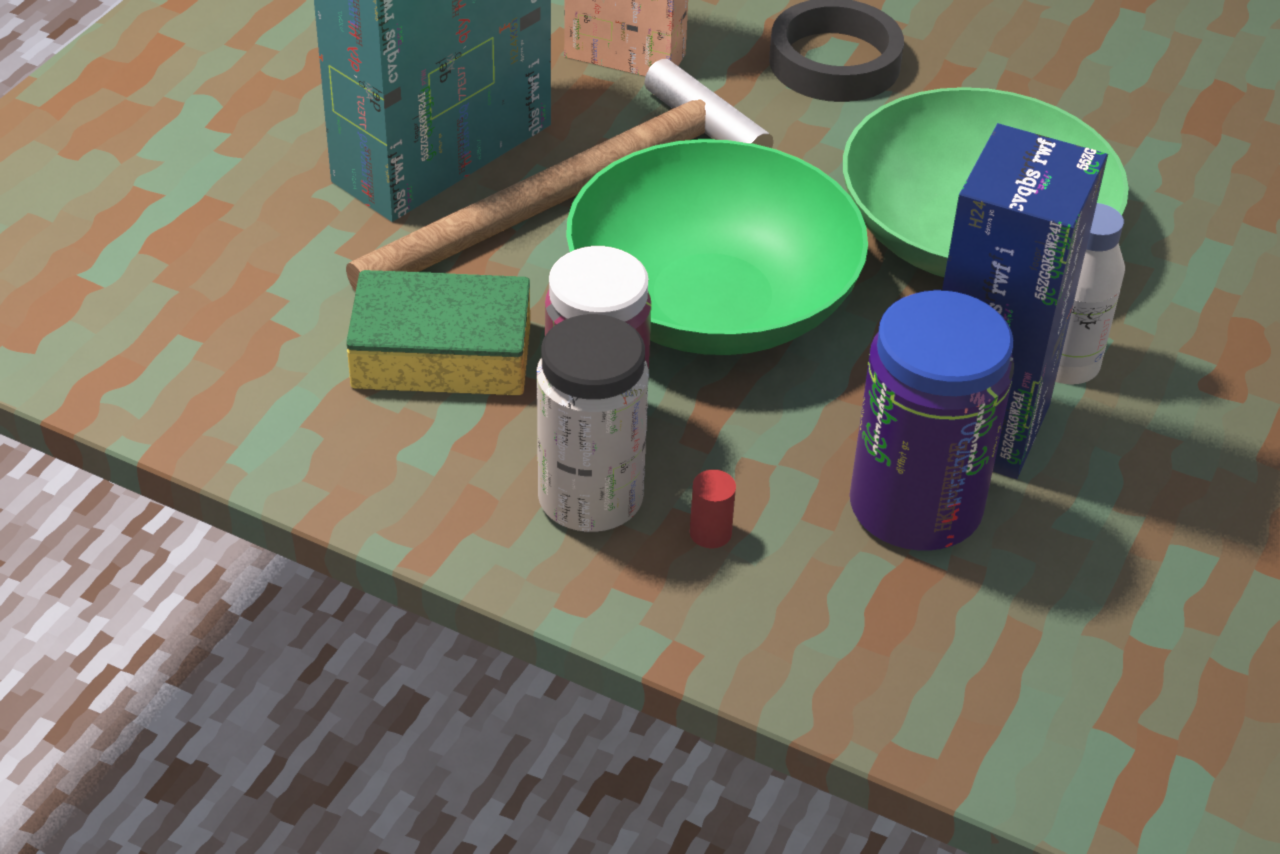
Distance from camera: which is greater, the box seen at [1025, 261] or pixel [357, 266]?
pixel [357, 266]
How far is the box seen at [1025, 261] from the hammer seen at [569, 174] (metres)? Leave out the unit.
0.38
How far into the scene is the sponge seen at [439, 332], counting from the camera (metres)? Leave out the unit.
1.30
